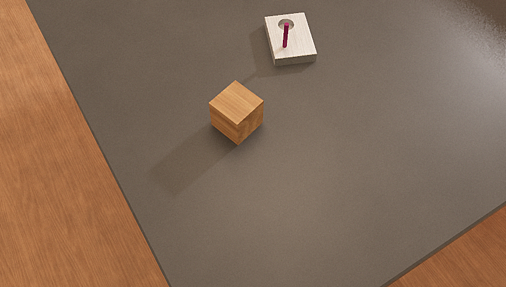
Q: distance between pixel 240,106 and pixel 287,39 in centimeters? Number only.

11

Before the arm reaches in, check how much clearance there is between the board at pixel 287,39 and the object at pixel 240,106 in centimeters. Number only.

6

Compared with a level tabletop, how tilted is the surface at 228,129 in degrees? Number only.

90

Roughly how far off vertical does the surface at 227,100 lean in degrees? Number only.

90

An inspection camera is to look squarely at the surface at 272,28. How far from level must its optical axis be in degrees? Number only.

90

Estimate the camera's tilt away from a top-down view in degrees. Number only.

31

